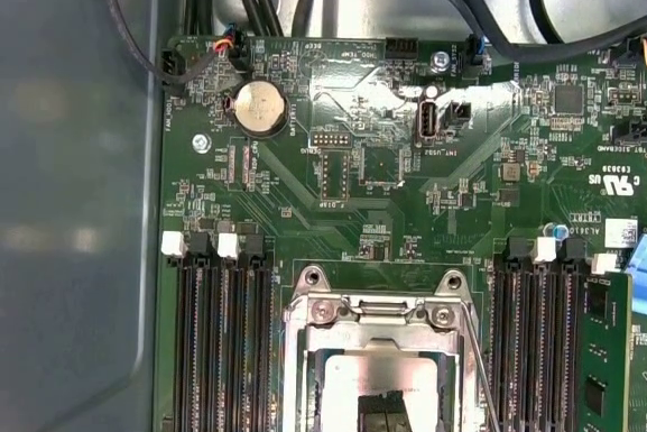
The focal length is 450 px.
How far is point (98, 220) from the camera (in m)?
0.142
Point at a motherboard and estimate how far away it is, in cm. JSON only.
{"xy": [377, 201], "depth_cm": 17.7}
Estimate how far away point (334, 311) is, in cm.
17.0
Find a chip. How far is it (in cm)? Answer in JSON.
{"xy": [566, 94], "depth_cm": 17.6}
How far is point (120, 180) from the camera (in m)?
0.154
